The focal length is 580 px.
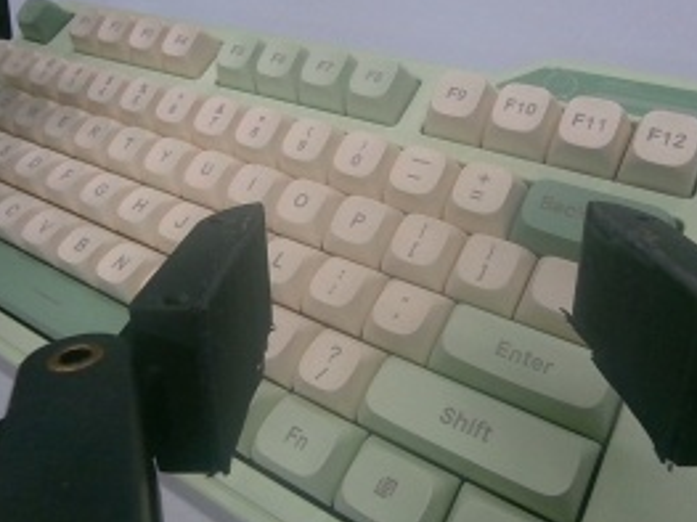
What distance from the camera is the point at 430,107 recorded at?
0.539 feet

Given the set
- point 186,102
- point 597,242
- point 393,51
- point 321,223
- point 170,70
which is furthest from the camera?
point 393,51

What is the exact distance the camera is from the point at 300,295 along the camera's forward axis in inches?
6.00

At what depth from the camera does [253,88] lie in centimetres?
20.2

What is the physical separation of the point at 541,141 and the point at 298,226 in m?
0.070

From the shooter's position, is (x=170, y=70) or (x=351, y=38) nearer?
(x=170, y=70)

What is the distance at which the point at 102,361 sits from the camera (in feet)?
0.236

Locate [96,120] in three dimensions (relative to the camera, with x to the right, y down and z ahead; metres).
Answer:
(-0.090, -0.051, 0.212)

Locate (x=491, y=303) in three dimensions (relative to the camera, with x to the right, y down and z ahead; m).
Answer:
(0.034, 0.010, 0.136)

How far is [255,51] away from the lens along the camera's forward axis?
200mm

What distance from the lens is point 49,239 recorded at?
0.186m

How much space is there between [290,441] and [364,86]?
0.346 feet

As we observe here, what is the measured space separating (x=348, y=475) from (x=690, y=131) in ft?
0.370

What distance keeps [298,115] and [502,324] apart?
0.100 meters

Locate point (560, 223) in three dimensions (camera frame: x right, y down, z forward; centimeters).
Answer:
(5.1, -0.9, 13.5)

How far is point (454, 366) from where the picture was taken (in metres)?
0.131

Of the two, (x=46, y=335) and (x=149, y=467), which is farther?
(x=46, y=335)

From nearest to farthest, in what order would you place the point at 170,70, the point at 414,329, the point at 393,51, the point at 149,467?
1. the point at 149,467
2. the point at 414,329
3. the point at 170,70
4. the point at 393,51

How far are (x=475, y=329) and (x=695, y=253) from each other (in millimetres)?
60

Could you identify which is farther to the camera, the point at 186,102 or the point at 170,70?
the point at 170,70

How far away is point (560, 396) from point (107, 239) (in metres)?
0.138

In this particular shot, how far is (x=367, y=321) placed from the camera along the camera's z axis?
0.142 meters

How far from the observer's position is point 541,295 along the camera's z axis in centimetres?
13.0
